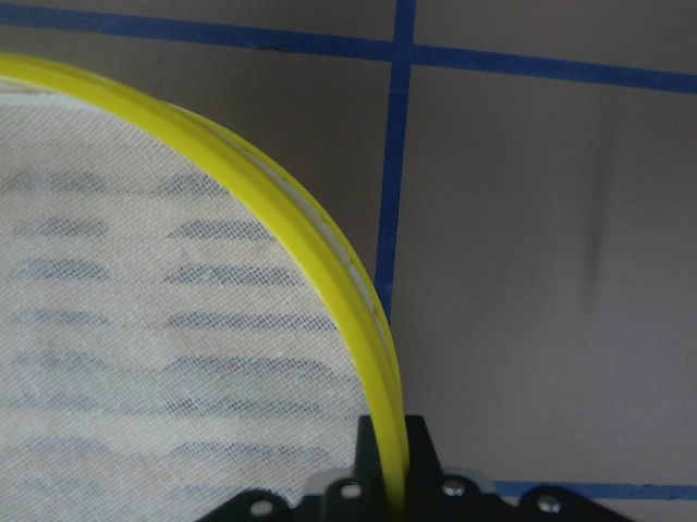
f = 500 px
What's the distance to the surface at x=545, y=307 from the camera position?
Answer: The surface at x=545, y=307 appears at a camera distance of 27.8 cm.
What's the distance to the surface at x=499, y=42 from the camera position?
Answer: The surface at x=499, y=42 appears at a camera distance of 25.6 cm.
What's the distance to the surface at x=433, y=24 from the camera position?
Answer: The surface at x=433, y=24 appears at a camera distance of 25.2 cm.
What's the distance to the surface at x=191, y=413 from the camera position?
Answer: The surface at x=191, y=413 appears at a camera distance of 16.8 cm.
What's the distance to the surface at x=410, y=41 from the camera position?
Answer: The surface at x=410, y=41 appears at a camera distance of 25.3 cm.
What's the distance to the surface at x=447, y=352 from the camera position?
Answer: The surface at x=447, y=352 appears at a camera distance of 27.8 cm.
